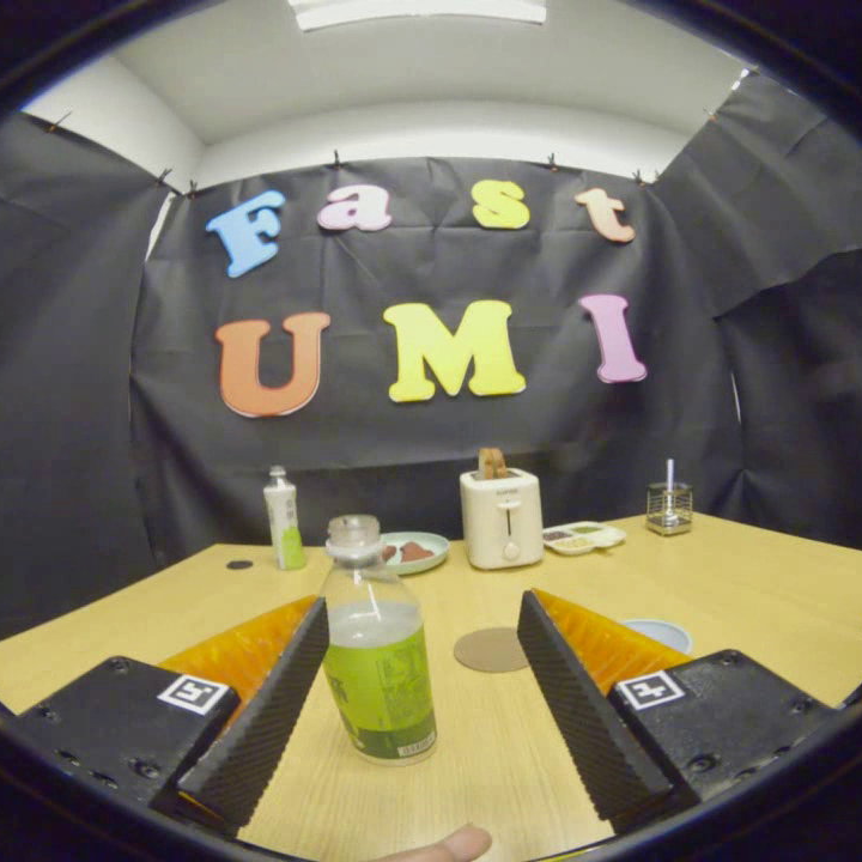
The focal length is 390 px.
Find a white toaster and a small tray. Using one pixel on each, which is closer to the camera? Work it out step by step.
White toaster: at (503, 507), depth ≈ 58.5 cm
Small tray: at (577, 536), depth ≈ 66.9 cm
Comparison: 58.5 < 66.9
Closer to the camera: white toaster
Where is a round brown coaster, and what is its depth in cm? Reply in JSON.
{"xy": [487, 650], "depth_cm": 32.2}
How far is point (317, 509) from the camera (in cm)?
89.2
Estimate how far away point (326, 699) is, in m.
0.252
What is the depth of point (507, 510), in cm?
59.0
